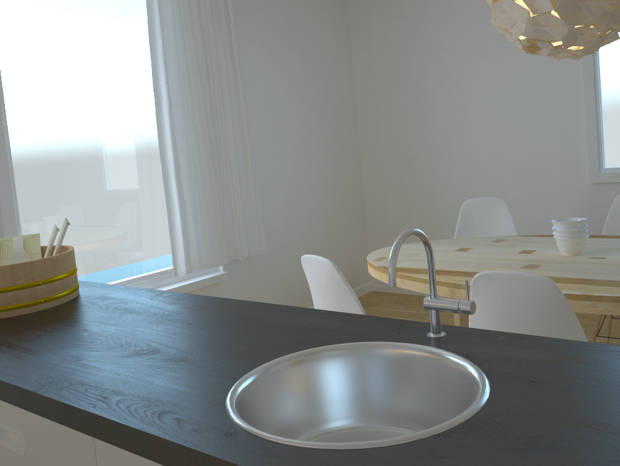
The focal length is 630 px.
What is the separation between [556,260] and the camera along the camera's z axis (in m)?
2.75

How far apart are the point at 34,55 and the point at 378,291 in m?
3.37

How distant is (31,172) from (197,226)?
1.00m

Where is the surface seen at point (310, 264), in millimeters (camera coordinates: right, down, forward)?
(3, 122, 2485)

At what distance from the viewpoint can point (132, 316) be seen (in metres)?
1.56

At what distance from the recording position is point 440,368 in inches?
43.1

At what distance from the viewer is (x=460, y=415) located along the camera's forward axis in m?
0.85

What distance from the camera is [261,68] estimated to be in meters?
4.44

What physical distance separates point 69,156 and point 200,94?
0.89 metres

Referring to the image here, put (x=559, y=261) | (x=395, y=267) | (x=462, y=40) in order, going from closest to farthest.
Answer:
(x=395, y=267) → (x=559, y=261) → (x=462, y=40)

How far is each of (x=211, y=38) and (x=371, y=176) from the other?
196 cm

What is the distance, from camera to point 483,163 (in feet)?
15.5

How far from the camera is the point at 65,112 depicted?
3.41 m

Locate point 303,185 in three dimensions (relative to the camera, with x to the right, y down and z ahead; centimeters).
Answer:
(-5, -37, 482)

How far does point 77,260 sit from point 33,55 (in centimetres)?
111

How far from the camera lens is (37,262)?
1.71 meters

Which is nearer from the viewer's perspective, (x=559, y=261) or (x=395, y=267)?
(x=395, y=267)

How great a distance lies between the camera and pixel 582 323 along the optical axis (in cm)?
416

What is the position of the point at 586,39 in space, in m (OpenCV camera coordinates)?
(1.09, -0.76, 2.43)

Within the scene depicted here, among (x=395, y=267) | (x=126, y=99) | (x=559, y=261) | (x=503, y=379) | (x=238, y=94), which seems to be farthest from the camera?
(x=238, y=94)

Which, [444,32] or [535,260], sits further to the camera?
[444,32]

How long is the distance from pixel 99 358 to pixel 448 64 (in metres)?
4.09

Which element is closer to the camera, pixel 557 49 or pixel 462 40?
pixel 557 49
